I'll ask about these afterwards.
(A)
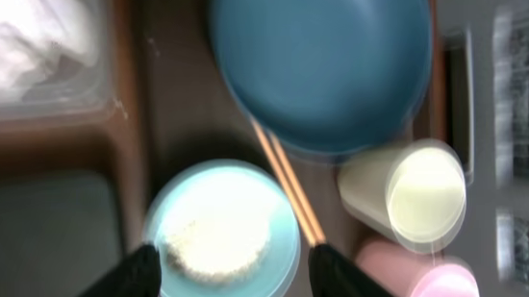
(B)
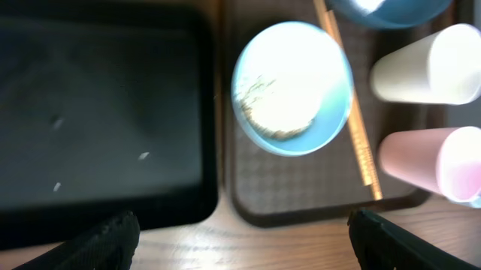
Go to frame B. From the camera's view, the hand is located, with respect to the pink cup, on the left.
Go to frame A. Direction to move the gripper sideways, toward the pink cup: right.
